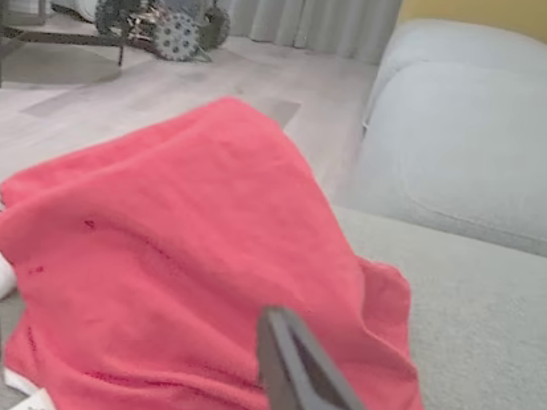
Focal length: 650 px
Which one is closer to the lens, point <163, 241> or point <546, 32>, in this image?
Point <163, 241>.
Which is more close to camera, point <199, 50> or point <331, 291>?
Point <331, 291>.
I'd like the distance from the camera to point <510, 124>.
43.5 inches.
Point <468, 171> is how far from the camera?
33.8 inches.
